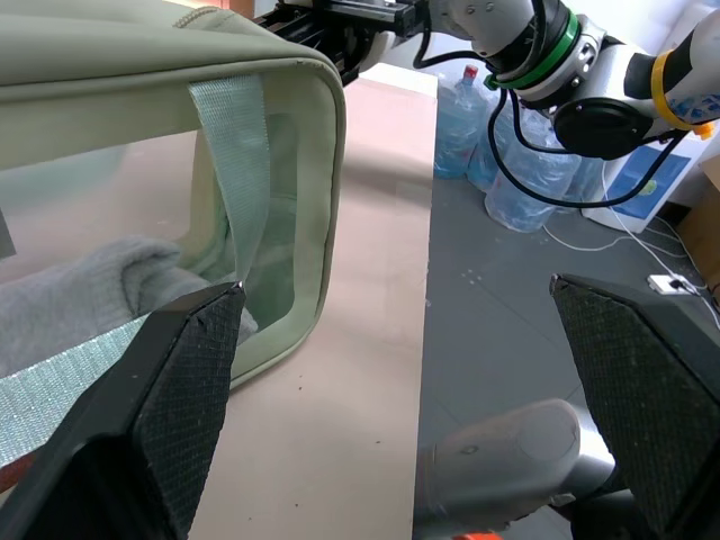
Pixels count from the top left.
Tell me the distance from the camera to pixel (107, 72).
about 4.6 in
From this vantage point, how far off is pixel (365, 335)?
about 10.2 in
the depth at pixel (254, 522)?
about 6.8 in
